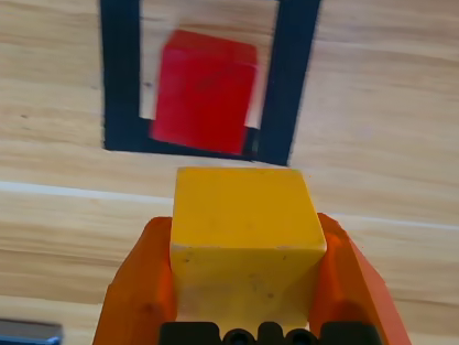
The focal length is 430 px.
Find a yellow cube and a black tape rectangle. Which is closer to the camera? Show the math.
Yellow cube: pixel (246, 234), depth ≈ 11.5 cm
Black tape rectangle: pixel (121, 51), depth ≈ 21.0 cm
Depths: 11.5 < 21.0
Closer: yellow cube
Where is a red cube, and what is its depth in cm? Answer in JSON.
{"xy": [203, 92], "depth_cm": 17.7}
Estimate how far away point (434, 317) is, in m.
0.297
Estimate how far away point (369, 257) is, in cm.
27.1
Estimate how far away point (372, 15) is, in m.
0.198
